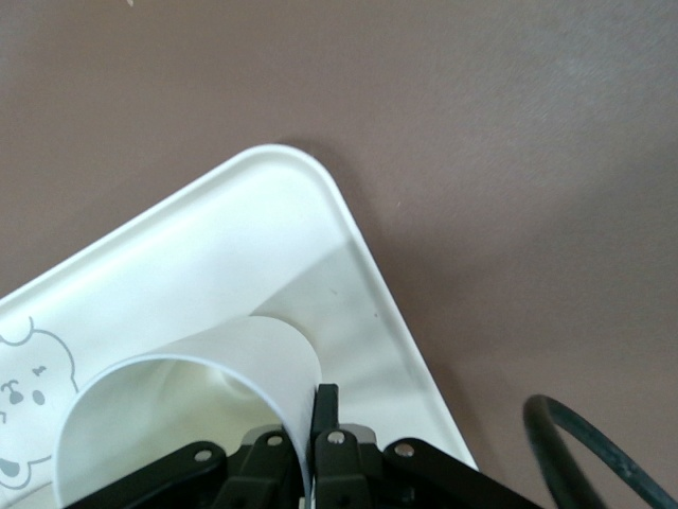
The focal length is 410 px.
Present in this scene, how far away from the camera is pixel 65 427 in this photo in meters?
0.117

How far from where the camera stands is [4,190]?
231 mm

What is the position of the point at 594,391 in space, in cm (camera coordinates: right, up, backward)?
(11.3, -6.1, -18.1)

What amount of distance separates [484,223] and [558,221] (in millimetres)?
31

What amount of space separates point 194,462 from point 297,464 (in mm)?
30

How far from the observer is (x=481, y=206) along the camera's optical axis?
181mm

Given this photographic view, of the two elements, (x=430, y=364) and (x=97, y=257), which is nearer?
(x=430, y=364)

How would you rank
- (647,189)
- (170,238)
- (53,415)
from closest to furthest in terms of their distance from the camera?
(647,189) → (170,238) → (53,415)

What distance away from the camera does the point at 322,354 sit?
202 mm

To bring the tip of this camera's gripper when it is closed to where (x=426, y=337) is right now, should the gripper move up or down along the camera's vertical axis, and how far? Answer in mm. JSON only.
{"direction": "up", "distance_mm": 21}

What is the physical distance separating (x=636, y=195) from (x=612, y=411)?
3.75 inches

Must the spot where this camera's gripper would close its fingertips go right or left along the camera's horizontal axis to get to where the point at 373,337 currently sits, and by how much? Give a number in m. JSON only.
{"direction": "right", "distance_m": 0.026}

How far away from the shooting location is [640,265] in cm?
17.1

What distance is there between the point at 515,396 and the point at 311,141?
151 mm

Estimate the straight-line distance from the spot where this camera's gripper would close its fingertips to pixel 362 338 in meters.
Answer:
0.043

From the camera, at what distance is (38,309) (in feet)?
0.771

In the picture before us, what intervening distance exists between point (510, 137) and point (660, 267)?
83mm

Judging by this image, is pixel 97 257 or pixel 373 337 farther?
pixel 97 257

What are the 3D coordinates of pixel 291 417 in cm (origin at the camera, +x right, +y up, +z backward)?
(-1.5, -4.7, -12.0)

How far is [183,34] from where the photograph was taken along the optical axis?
0.646 feet

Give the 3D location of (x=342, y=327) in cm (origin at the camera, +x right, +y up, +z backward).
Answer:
(0.1, -3.4, -19.7)

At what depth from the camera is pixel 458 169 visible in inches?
7.10

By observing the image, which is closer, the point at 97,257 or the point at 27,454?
the point at 97,257

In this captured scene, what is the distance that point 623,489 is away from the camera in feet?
0.605

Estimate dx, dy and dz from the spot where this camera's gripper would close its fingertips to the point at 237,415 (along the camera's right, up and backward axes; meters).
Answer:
(-0.038, -0.015, -0.028)

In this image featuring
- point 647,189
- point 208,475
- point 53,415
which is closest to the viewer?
point 208,475

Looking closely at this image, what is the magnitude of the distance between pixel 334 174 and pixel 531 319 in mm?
111
